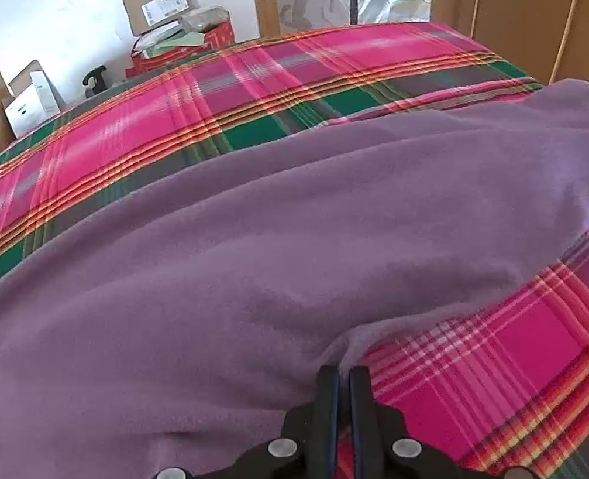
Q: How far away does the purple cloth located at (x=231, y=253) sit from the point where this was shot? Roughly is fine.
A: 16 cm from the camera.
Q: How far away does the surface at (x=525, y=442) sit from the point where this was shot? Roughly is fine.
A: 10 cm from the camera.
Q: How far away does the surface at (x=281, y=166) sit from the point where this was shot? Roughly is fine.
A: 20 cm from the camera.
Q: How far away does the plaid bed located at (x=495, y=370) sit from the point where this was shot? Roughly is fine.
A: 12 cm from the camera.
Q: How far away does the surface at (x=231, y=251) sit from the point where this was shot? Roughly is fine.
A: 16 cm from the camera.
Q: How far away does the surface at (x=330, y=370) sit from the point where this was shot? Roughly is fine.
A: 11 cm from the camera.
